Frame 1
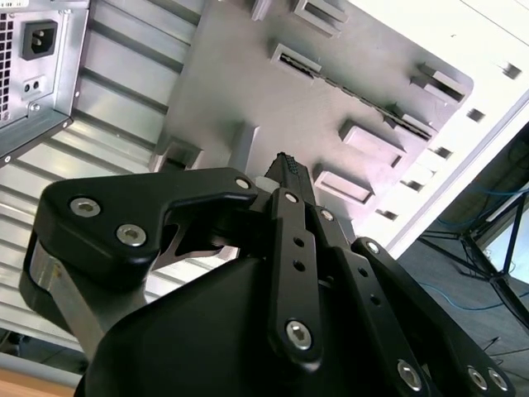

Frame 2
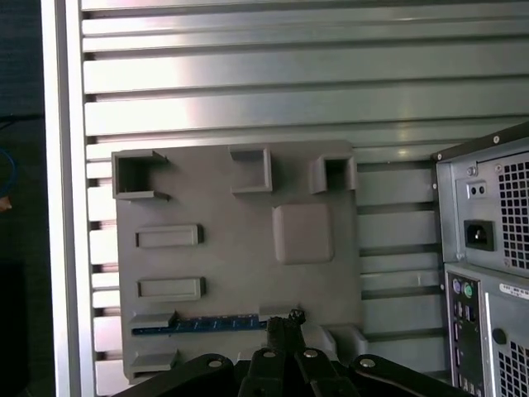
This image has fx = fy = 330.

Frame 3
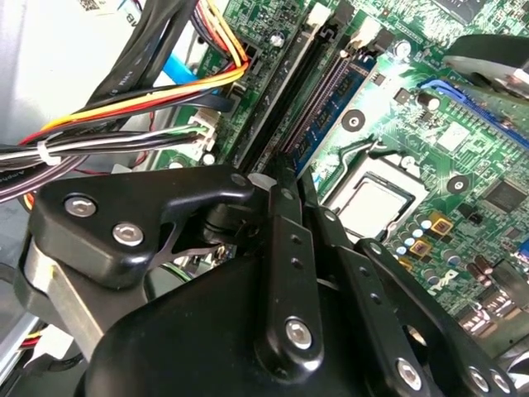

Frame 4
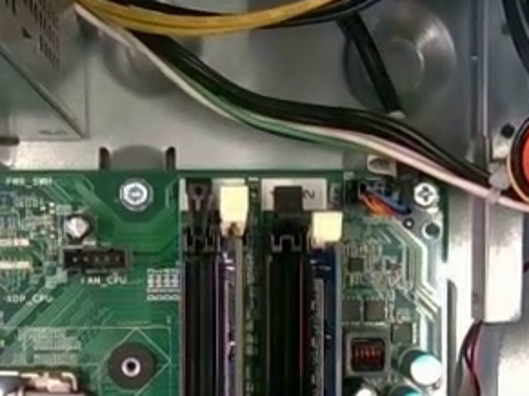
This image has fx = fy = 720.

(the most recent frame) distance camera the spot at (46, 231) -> 7.0 inches
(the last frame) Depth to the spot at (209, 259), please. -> 6.5 inches
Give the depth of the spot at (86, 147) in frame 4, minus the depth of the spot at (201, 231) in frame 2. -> -4.2 inches
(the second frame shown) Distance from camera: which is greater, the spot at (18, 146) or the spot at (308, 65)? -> the spot at (18, 146)
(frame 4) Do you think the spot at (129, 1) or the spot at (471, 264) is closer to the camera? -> the spot at (129, 1)
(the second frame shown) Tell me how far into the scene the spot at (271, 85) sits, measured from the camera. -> 12.1 inches
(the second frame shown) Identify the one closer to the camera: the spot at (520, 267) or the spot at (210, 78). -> the spot at (520, 267)
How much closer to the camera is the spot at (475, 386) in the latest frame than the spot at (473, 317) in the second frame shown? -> 2.8 inches
